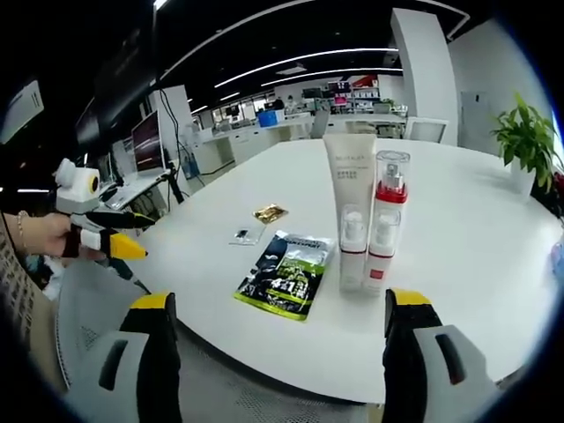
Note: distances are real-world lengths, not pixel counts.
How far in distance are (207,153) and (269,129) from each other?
1557mm

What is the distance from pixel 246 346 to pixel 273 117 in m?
2.954

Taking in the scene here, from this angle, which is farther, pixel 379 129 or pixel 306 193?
pixel 379 129

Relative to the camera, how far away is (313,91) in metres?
4.346

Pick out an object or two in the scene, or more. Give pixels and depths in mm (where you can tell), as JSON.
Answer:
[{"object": "white table", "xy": [458, 256]}, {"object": "gold packet", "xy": [270, 212], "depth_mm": 441}, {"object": "dark sachet", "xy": [286, 273], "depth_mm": 268}, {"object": "small clear packet", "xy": [244, 234]}]

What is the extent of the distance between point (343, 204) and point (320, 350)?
0.576 ft

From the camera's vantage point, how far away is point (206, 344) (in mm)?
189

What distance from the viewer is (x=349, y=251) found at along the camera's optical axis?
177 millimetres

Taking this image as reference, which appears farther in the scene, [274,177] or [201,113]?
[201,113]

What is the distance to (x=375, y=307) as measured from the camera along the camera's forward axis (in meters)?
0.186

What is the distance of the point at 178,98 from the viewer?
134.16 inches

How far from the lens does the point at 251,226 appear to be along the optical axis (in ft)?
1.329

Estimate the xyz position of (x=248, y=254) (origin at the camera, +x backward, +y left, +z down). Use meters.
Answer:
(-0.329, 0.058, 0.078)

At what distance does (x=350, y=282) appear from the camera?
198 millimetres

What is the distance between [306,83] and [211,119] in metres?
3.188

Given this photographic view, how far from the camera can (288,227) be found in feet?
1.230

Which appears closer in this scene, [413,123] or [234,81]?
[413,123]

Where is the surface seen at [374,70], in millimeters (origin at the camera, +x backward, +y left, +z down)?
(-3748, -2789, -4132)
